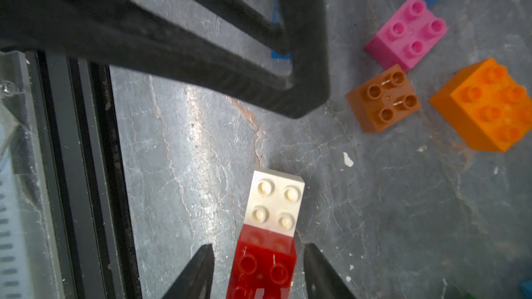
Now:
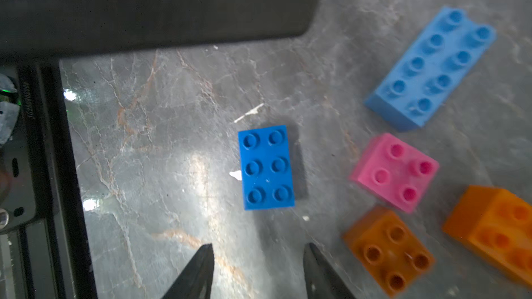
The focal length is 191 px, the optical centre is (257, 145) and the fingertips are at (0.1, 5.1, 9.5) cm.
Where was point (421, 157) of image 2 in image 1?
[433, 19]
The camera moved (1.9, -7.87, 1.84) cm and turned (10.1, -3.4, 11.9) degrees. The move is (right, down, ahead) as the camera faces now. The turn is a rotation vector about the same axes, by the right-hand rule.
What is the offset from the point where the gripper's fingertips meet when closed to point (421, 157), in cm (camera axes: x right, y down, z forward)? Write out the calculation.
Match in image 1: (433, 19)
Lens distortion: small
Corrected for the turn = (433, 19) rotated by (-10.1, 3.4, -11.9) degrees = (409, 26)
Disparity in y = 26 - 157 = -131 px
Pixels from centre = 26 - 145 = -119 px
Depth = (focal length * move down - pixels from centre * move ahead) / disparity = (191 * (-7.87) - (-119) * 1.84) / (-131) = (-1503.17 - (-218.96)) / (-131) = -1284.21 / (-131) = 9.8 cm
Right of the camera = (x - centre x) * depth / focal length = (421 - 257) * 9.8 / 191 = 8.4 cm
Down from the camera = (y - centre y) * depth / focal length = (157 - 145) * 9.8 / 191 = 0.6 cm
Offset = (right, down, depth) - fingertips = (8.4, 0.6, 9.8) - (0.1, 5.1, 9.5) = (8.3, -4.5, 0.3) cm
Would closing now pinch that exact spot? no
